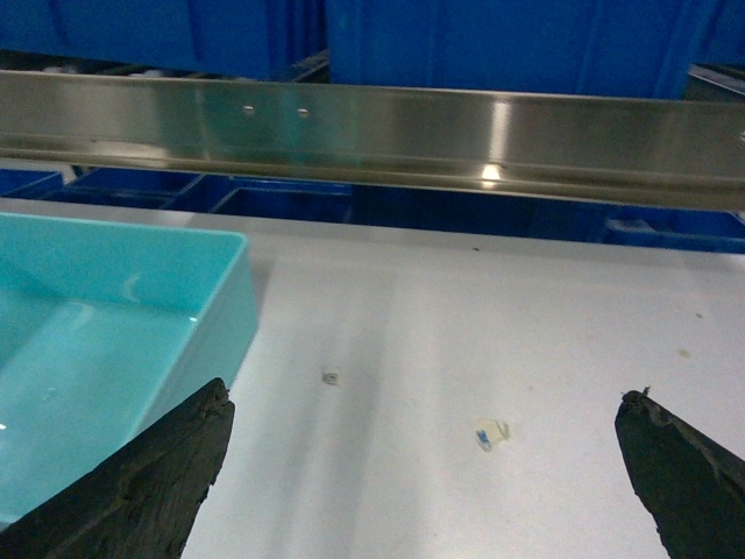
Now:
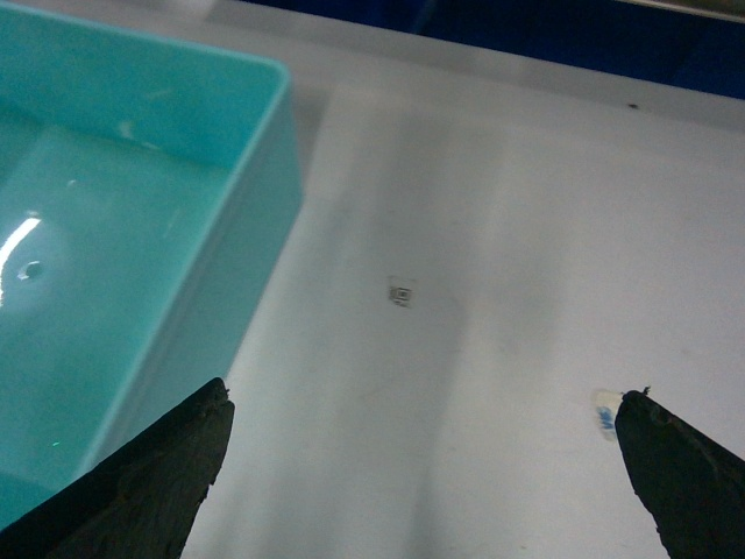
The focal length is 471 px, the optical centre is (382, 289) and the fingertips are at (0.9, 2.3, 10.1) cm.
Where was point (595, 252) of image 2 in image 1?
[462, 335]
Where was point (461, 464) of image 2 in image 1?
[383, 483]
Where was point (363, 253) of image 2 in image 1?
[302, 355]
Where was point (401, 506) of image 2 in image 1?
[341, 518]
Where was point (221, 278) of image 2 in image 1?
[196, 378]
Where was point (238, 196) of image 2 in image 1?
[209, 318]
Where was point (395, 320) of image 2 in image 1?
[328, 395]
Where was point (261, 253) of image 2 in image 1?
[228, 357]
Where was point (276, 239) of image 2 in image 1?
[239, 350]
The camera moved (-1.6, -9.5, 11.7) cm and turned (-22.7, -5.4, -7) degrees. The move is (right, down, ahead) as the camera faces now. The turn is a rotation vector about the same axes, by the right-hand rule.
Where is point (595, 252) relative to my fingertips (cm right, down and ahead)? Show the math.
Match in image 1: (462, 335)
Lens distortion: small
Without the rotation = (462, 335) rotated by (22.7, 5.4, 7) degrees = (518, 156)
Parallax in y = 156 − 252 = -96 px
Pixels from centre = 156 − 289 = -133 px
Depth = (focal length × move down − pixels from centre × move ahead) ÷ parallax = (471 × (-9.5) − (-133) × 11.7) ÷ (-96) = (-4474.5 − (-1556.1)) ÷ (-96) = -2918.4 ÷ (-96) = 30.4 cm
Right of the camera = (x − centre x) × depth ÷ focal length = (595 − 382) × 30.4 ÷ 471 = 13.7 cm
Down from the camera = (y − centre y) × depth ÷ focal length = (252 − 289) × 30.4 ÷ 471 = -2.4 cm
Offset = (right, down, depth) − fingertips = (13.7, -2.4, 30.4) − (0.9, 2.3, 10.1) = (12.8, -4.7, 20.3) cm
Would closing now pinch that exact spot? no
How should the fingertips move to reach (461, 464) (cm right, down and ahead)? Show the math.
Match in image 1: (383, 483)
Lens distortion: small
Without the rotation = (383, 483) rotated by (22.7, 5.4, 7) degrees = (415, 288)
Parallax in y = 288 − 464 = -176 px
Pixels from centre = 288 − 289 = -1 px
Depth = (focal length × move down − pixels from centre × move ahead) ÷ parallax = (471 × (-9.5) − (-1) × 11.7) ÷ (-176) = (-4474.5 − (-11.7)) ÷ (-176) = -4462.8 ÷ (-176) = 25.4 cm
Right of the camera = (x − centre x) × depth ÷ focal length = (461 − 382) × 25.4 ÷ 471 = 4.3 cm
Down from the camera = (y − centre y) × depth ÷ focal length = (464 − 289) × 25.4 ÷ 471 = 9.4 cm
Offset = (right, down, depth) − fingertips = (4.3, 9.4, 25.4) − (0.9, 2.3, 10.1) = (3.4, 7.1, 15.3) cm
Would closing now pinch that exact spot? no
